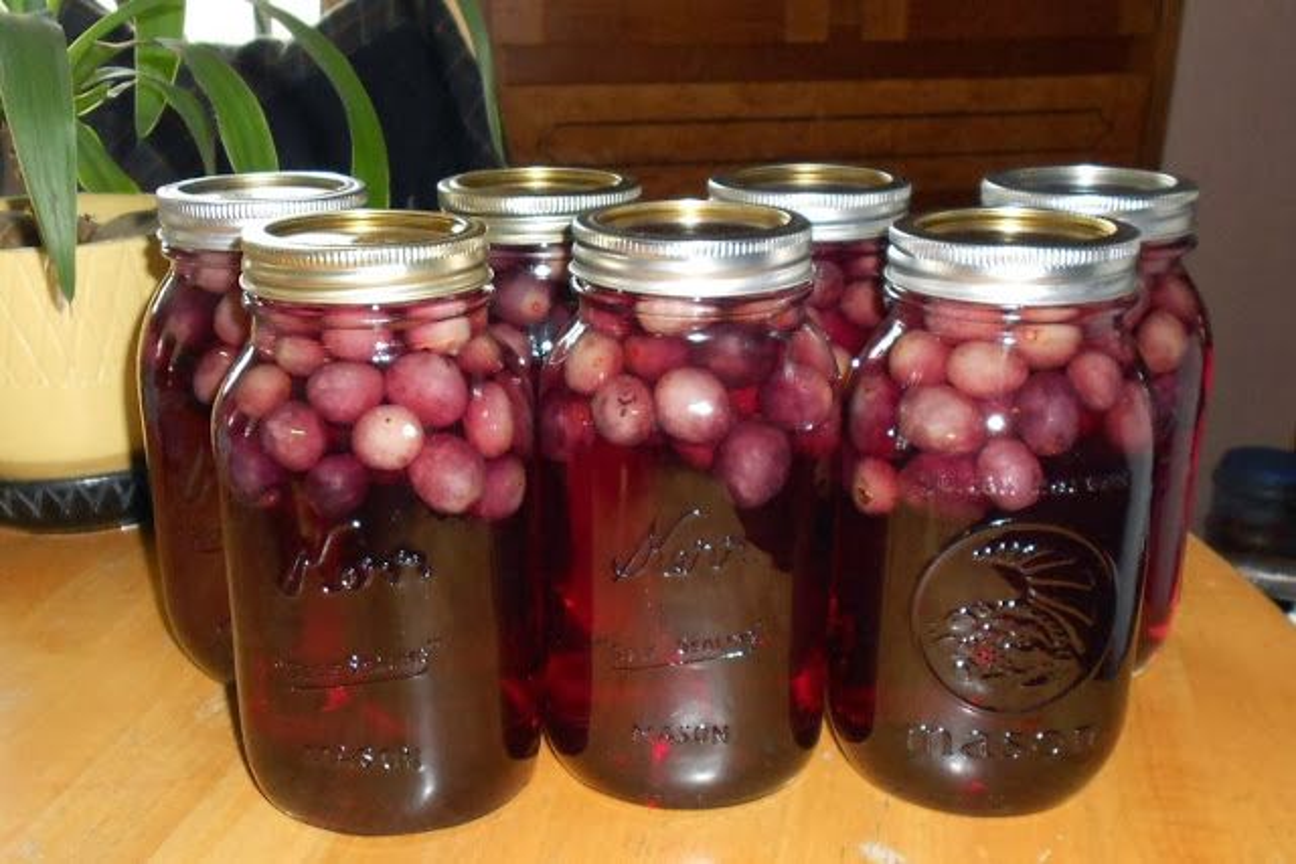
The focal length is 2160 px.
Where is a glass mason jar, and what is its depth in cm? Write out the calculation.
Position in the image: (377, 527)
Opposite edges: (359, 211), (395, 830)
Size in the image = √((395 - 359)² + (830 - 211)²) = 620 px
Real size ≈ 17.9 cm
Distance from the camera = focal length · real size / size in the image = 2160 · 17.9 / 620 = 62.4 cm
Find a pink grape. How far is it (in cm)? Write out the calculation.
Position in the image: (940, 419)
Opposite edges: (900, 405), (985, 436)
Size in the image = √((985 - 900)² + (436 - 405)²) = 90 px
Real size ≈ 2.6 cm
Distance from the camera = focal length · real size / size in the image = 2160 · 2.6 / 90 = 62.4 cm
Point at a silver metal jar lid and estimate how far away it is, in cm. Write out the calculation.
Position in the image: (1013, 255)
Opposite edges: (887, 253), (1137, 260)
Size in the image = √((1137 - 887)² + (260 - 253)²) = 250 px
Real size ≈ 7.1 cm
Distance from the camera = focal length · real size / size in the image = 2160 · 7.1 / 250 = 61.3 cm
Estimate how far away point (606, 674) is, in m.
0.654
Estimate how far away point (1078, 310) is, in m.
0.619
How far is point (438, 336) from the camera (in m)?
0.617
